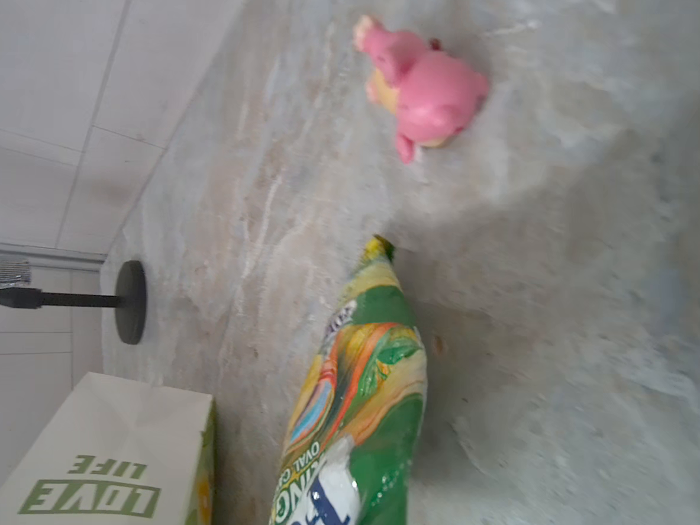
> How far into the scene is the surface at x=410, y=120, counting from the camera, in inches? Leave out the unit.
7.1
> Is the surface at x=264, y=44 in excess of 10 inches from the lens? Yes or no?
yes
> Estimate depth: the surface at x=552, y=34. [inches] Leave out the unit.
6.6
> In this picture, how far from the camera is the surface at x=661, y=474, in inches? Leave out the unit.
4.7
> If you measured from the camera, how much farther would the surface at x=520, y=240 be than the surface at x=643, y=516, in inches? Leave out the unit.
1.8
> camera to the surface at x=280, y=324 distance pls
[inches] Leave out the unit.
11.9
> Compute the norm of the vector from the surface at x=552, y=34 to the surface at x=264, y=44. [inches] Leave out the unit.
10.4
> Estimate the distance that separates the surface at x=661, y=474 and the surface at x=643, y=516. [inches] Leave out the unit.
0.6
